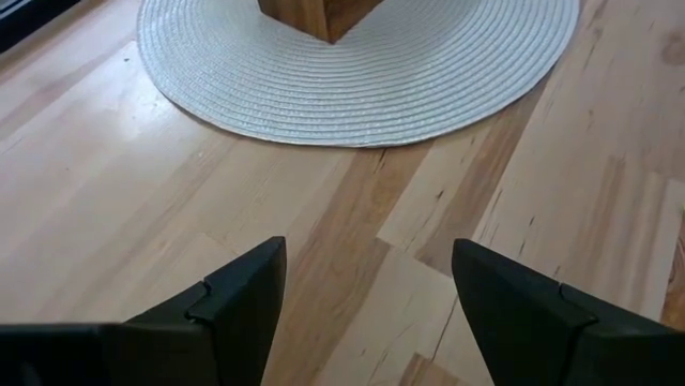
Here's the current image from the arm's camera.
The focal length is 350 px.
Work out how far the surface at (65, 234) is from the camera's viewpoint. 20.4 centimetres
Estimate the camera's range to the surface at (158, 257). 19.2 centimetres
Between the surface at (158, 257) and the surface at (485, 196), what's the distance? 18.5 centimetres
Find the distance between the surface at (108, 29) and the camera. 30.1 centimetres
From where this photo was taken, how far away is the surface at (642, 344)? 4.8 centimetres
